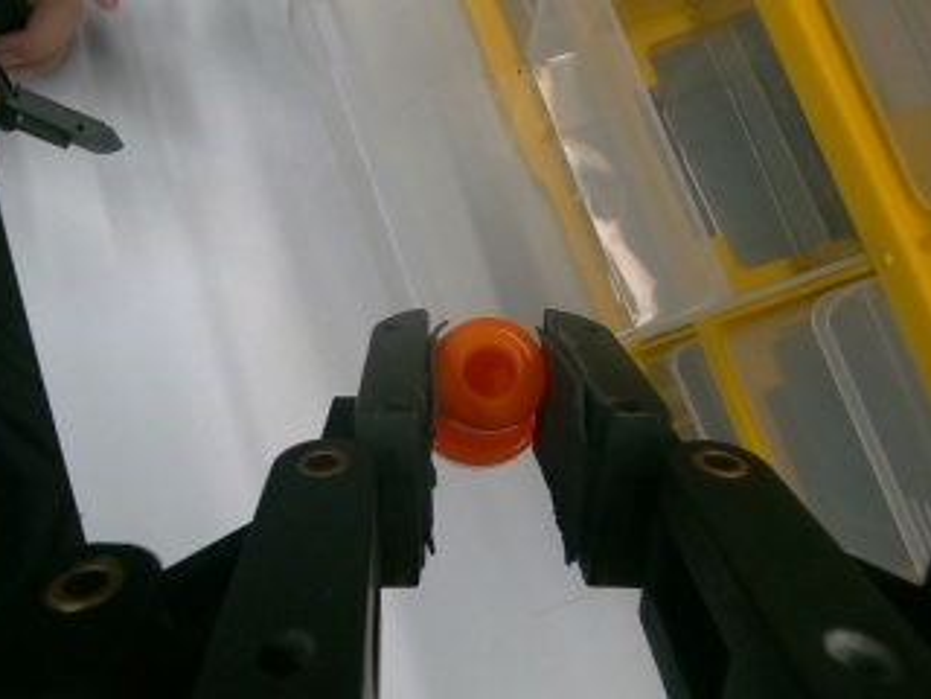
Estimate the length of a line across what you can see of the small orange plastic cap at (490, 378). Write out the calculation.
Physical size ≈ 2.4 cm
Edges: (488, 465), (493, 319)
Size in the image = √((493 − 488)² + (465 − 319)²) = 146 px
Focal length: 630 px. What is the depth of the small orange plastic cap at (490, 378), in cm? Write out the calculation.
Distance = focal length × physical size ÷ size in the image = 630 × 2.4 ÷ 146 = 10.4 cm
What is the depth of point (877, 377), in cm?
15.6
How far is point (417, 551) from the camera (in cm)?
8.1
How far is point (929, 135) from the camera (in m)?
0.135
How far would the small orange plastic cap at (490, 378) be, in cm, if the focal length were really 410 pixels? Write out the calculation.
Distance = focal length × physical size ÷ size in the image = 410 × 2.4 ÷ 146 = 6.7 cm
